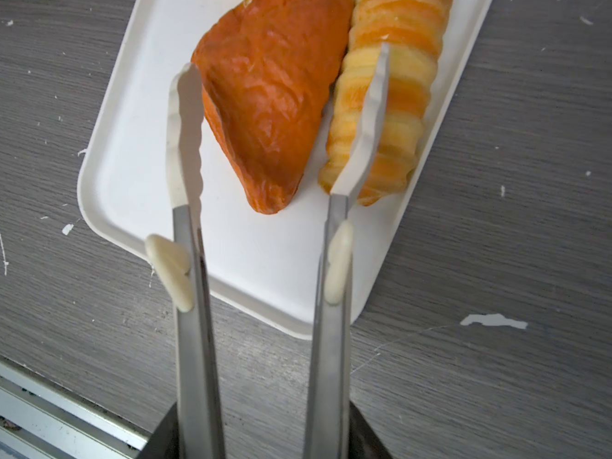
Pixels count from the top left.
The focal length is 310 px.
Who's closer to the camera, the point at <601, 374> or the point at <107, 32>? Use a full sentence.

Comparing how far the point at <601, 374> and the point at <107, 32> are from the camera, the nearer is the point at <601, 374>.

Is the point at <119, 39> set back farther from the camera than the point at <353, 14>? Reply YES or NO.

YES

What's the depth of the point at <250, 328> in this frame, in cm? No need to be exact. Use a full sentence.

From where the picture was taken, the point at <250, 328> is about 21cm away.

What's the straight distance from the point at <305, 136> over to the point at <54, 268>, in cm? No need to be exact. Use a full sentence.

Going straight from the point at <305, 136> to the point at <54, 268> covers 22cm.

Determine the additional camera distance of the point at <54, 268> over the point at <305, 136>. Measure in cm. No need to be exact. Use a full sentence.

Subtracting the depth of the point at <305, 136> from that of the point at <54, 268> gives 5cm.

I'd like to know the distance between the point at <353, 14> and the point at <601, 374>. Measure in cm. No need to be exact. Tell me briefly.

The point at <353, 14> and the point at <601, 374> are 23cm apart.

